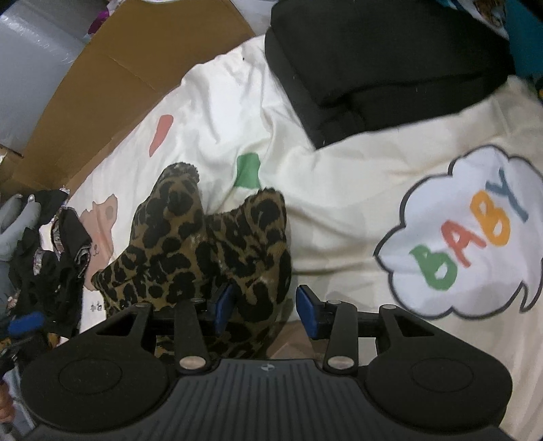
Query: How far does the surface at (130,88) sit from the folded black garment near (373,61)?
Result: 0.494 m
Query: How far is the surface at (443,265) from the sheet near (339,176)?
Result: 0.118 m
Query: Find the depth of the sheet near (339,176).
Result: 0.218 m
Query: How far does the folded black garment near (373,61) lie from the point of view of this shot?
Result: 0.194 m
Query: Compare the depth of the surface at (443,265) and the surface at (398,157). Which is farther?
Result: the surface at (398,157)
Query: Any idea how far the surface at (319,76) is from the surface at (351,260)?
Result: 0.182 m
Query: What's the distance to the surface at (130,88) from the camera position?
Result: 0.427 m
